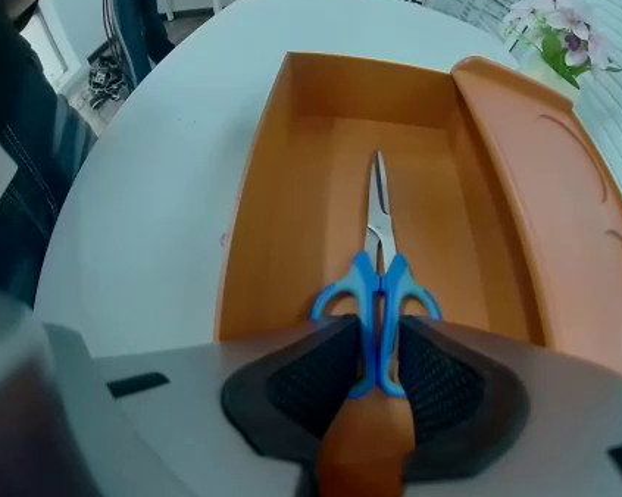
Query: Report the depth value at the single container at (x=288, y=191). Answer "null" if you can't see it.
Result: approx. 6.1 inches
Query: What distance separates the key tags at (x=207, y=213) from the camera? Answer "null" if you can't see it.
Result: null
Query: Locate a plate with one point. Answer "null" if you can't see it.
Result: null
